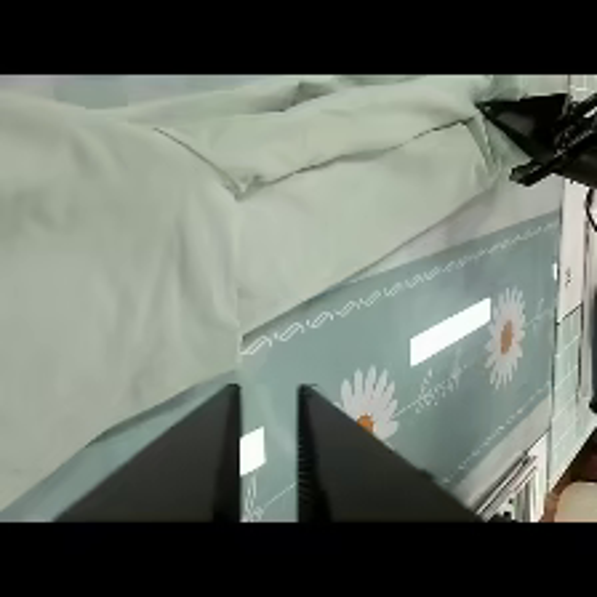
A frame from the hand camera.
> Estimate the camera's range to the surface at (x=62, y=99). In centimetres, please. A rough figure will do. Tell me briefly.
In camera coordinates, the surface at (x=62, y=99) has a depth of 29 centimeters.
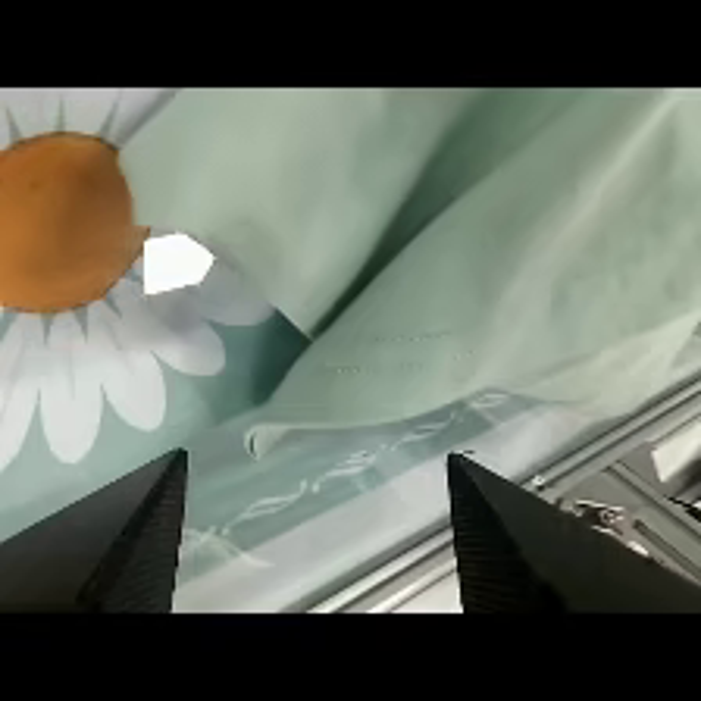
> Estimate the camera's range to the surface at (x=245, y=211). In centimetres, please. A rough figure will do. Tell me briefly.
In camera coordinates, the surface at (x=245, y=211) has a depth of 17 centimeters.
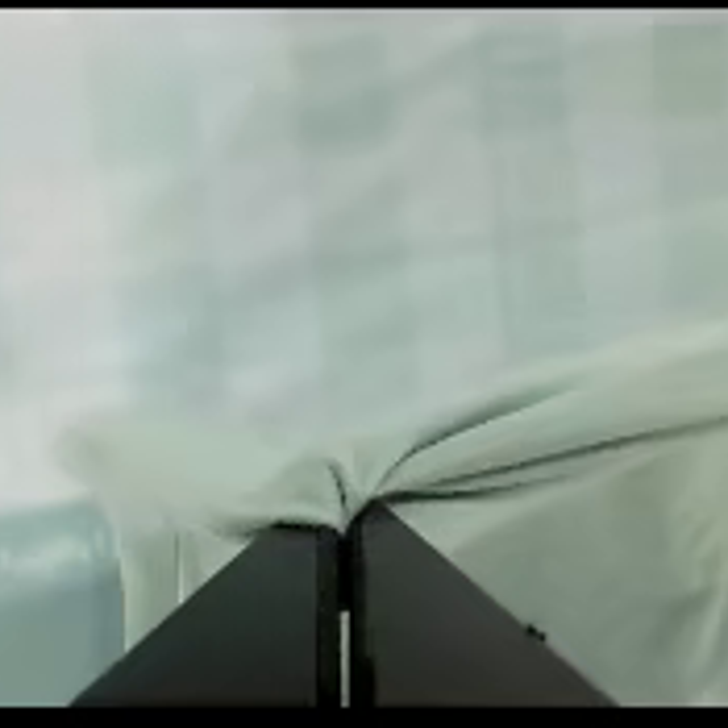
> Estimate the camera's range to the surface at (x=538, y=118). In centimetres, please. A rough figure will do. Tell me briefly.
In camera coordinates, the surface at (x=538, y=118) has a depth of 42 centimeters.
